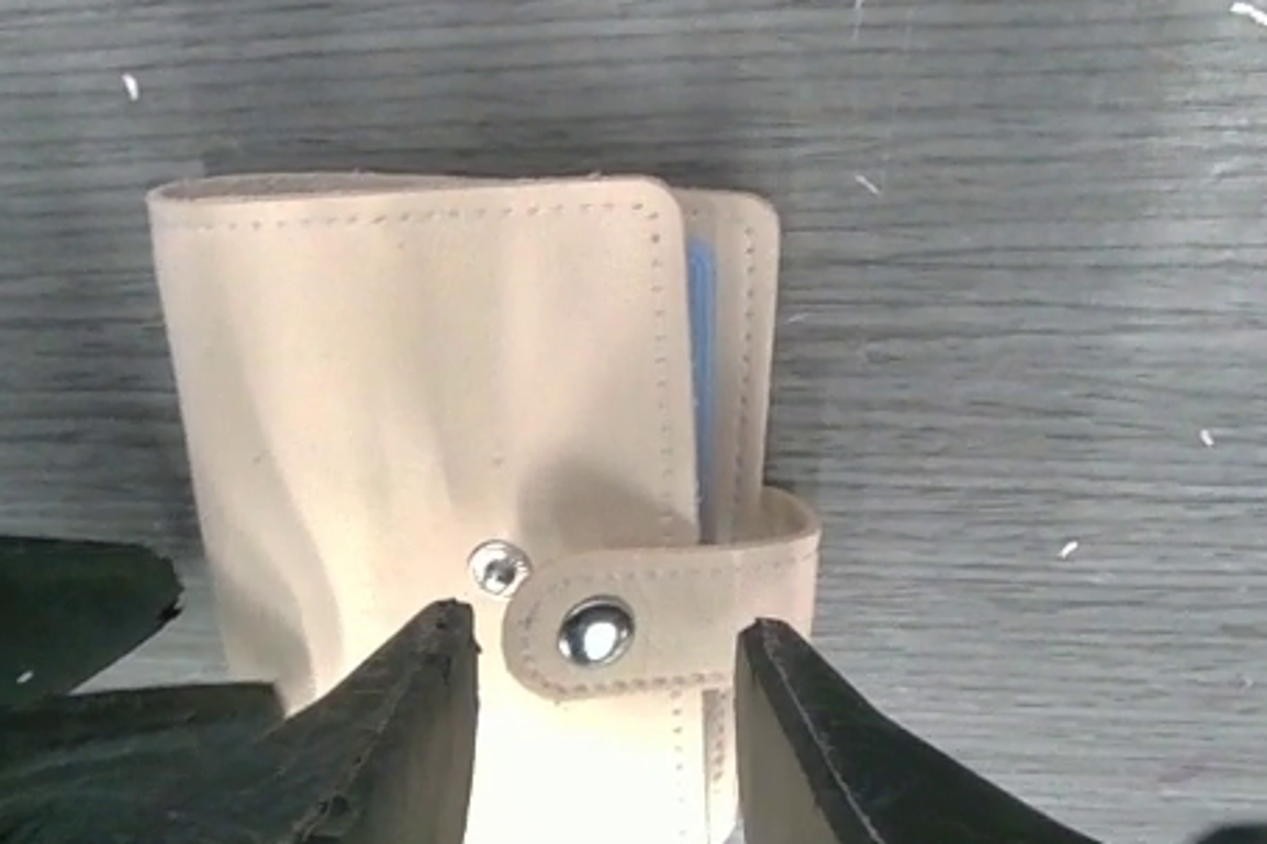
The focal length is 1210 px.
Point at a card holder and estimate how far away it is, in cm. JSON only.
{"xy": [443, 364], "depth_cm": 14.7}
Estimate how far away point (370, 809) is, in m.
0.088
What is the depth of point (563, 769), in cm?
16.6
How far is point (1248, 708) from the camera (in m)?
0.178
